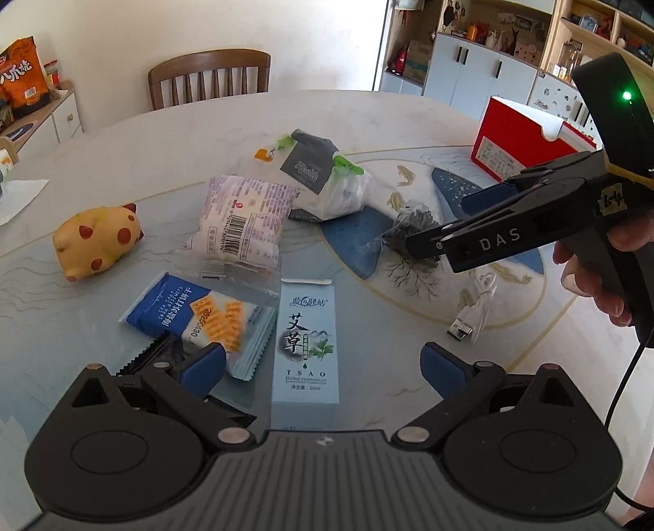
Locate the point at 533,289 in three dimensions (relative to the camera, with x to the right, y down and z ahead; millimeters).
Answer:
(190, 15, 233)

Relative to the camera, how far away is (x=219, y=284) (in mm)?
192

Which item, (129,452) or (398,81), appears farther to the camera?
(398,81)

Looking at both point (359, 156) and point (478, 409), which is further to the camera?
point (359, 156)

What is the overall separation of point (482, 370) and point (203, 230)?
0.559ft

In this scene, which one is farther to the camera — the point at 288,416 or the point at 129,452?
the point at 288,416

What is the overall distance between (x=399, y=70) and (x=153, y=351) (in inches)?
123.00

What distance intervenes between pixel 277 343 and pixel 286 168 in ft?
0.548

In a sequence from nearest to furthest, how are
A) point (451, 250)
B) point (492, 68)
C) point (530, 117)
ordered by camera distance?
1. point (451, 250)
2. point (530, 117)
3. point (492, 68)

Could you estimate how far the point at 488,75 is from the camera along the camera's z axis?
166.5cm

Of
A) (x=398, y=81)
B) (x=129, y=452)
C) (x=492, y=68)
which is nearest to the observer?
(x=129, y=452)

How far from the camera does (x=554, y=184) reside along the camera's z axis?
0.418 ft

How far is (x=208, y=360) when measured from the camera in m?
0.112

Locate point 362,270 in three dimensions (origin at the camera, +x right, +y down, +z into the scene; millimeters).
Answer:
(28, -2, 224)

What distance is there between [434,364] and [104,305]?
209mm

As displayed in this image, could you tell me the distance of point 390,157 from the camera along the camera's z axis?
1.187 ft

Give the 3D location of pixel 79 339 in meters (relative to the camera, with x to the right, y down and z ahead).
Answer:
(-0.166, 0.045, 0.153)

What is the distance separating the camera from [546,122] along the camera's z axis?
15.91 inches

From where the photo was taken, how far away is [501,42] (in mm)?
1613

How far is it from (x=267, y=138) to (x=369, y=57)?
1.153 metres

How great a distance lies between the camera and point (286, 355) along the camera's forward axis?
0.451 feet

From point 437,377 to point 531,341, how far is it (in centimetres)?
14.1

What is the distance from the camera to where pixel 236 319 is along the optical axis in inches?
6.60
